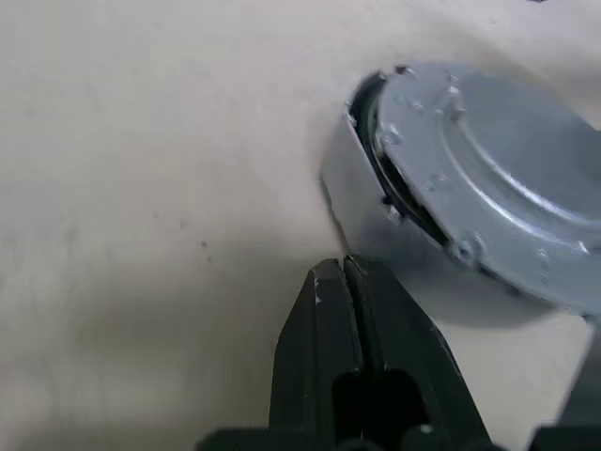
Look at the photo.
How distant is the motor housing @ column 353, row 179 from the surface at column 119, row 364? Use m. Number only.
0.071
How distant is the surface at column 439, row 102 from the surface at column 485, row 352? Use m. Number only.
0.073
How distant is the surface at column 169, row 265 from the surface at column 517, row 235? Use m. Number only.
0.084
